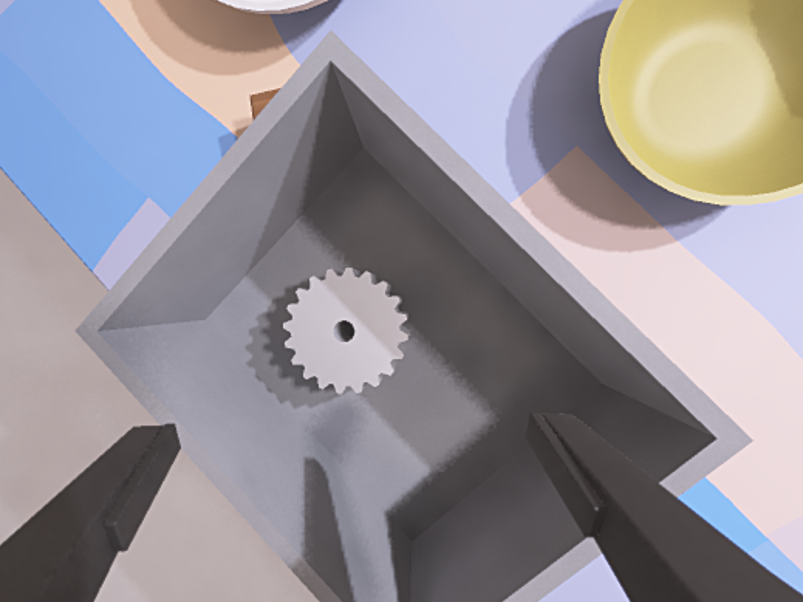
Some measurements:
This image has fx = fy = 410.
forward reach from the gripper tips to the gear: 70 mm
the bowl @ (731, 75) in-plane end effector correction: right 144 mm; up 83 mm
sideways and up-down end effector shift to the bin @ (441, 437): right 41 mm; down 59 mm
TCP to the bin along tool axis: 67 mm
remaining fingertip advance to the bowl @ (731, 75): 100 mm
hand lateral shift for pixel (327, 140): left 8 mm
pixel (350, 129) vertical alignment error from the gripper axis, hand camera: up 65 mm
